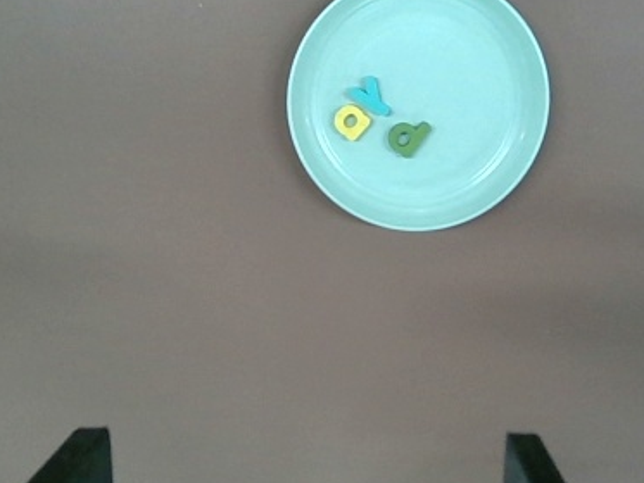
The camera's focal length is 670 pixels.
the blue plate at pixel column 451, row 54 offset above or below gripper aim (wrist camera): up: 0.134 meters
forward end effector travel left to the blue plate: 0.370 meters
side shift to align with the blue plate: right: 0.086 meters
